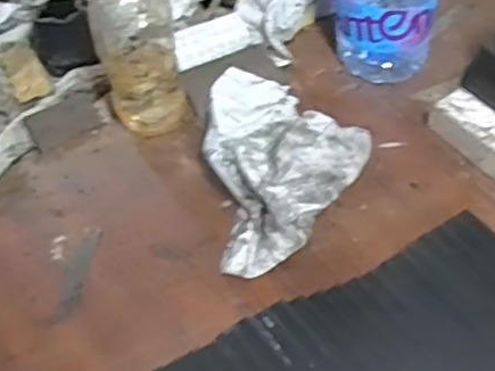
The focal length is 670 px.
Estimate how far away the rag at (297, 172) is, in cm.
64.6
